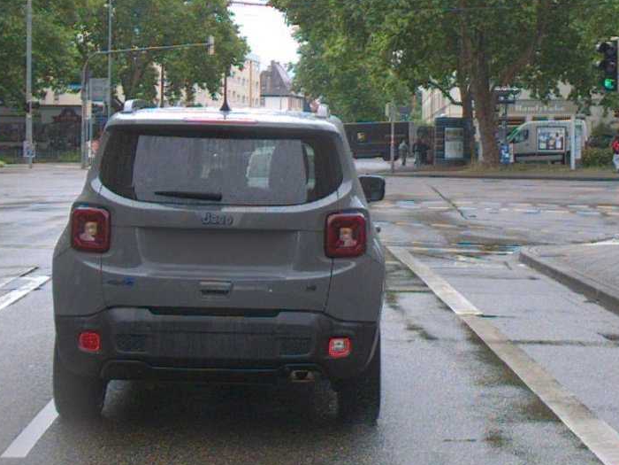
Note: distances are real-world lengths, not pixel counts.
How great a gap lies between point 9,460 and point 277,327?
1411 millimetres

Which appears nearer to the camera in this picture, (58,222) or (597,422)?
(58,222)

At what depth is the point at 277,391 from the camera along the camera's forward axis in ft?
23.4

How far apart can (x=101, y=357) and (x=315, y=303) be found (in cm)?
106

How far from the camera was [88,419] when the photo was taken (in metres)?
7.24

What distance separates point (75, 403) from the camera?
7144 mm

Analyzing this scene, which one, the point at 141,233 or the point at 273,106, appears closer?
the point at 141,233

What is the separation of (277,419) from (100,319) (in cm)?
99

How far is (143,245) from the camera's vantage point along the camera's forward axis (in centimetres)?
703

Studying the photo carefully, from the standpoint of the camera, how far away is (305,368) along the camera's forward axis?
7.01 m

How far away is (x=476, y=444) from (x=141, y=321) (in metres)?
1.83

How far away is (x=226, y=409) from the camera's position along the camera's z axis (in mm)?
7364

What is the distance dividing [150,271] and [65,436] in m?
0.97

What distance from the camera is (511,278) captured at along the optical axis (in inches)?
648

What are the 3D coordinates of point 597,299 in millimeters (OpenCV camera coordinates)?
(2921, 647, 14482)

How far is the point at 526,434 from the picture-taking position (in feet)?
25.3

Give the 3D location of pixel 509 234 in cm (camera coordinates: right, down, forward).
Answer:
(349, 2, 2478)

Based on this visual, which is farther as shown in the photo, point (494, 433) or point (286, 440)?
point (494, 433)

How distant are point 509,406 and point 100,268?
9.12 feet

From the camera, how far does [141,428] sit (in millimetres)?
7410

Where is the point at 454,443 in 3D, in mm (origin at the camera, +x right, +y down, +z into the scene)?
(745, 1023, 7358)
